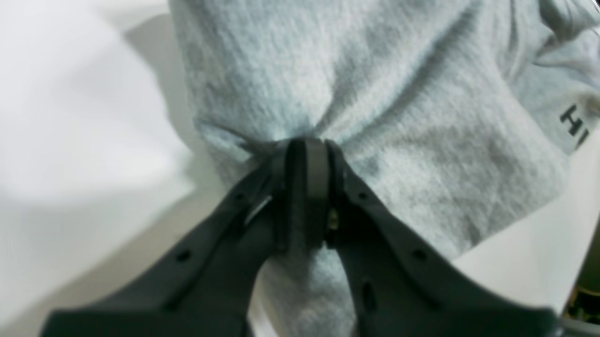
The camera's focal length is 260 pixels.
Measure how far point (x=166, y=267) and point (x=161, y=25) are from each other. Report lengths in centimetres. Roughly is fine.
11 centimetres
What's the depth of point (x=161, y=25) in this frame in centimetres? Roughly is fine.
11 centimetres
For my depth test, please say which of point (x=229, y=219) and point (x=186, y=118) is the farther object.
point (x=186, y=118)
